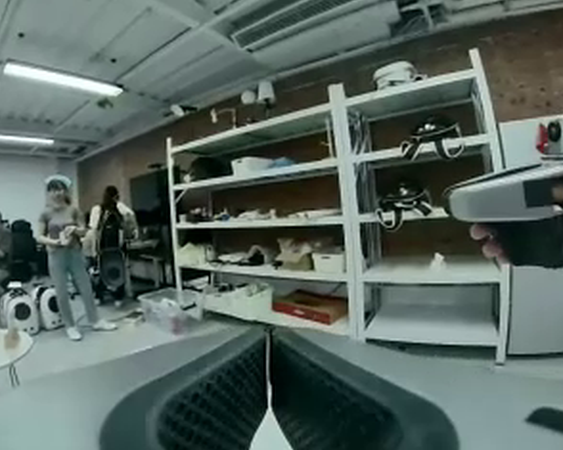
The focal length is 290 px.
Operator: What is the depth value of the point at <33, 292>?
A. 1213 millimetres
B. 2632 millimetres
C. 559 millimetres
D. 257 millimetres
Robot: B.
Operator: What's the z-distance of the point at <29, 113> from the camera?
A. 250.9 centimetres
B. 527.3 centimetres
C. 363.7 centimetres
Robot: C.
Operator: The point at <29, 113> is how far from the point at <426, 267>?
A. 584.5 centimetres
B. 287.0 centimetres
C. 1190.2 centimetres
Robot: A.
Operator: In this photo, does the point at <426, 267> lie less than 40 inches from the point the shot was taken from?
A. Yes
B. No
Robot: B.
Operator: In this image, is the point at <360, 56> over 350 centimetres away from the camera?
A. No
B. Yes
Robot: A.
